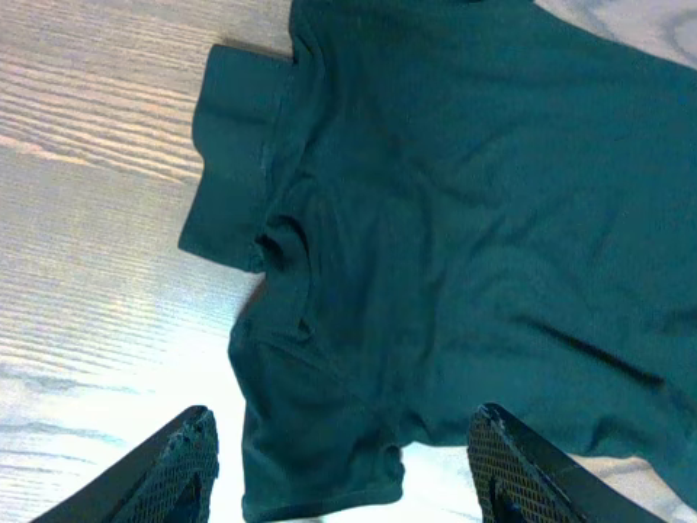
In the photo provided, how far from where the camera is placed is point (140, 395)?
418 millimetres

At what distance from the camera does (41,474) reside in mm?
409

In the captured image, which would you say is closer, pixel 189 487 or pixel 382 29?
pixel 189 487

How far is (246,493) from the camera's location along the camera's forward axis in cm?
41.6

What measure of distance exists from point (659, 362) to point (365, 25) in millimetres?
432

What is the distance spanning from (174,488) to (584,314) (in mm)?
462

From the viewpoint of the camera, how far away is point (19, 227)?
0.41m

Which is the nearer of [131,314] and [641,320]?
[131,314]

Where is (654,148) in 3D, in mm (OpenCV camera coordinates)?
(303, -112, 467)

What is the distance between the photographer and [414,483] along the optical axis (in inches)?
17.49

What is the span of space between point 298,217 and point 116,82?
0.20 meters

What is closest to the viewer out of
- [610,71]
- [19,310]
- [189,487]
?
[189,487]

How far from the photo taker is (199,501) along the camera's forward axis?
0.278 feet

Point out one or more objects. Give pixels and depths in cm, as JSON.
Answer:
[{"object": "T-shirt", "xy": [500, 217], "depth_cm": 45.1}]

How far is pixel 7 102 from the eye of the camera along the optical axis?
0.41 m

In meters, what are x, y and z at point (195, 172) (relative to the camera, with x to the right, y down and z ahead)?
(-0.139, -0.081, 0.424)

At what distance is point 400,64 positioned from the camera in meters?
0.44

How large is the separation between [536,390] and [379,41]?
36.0 cm
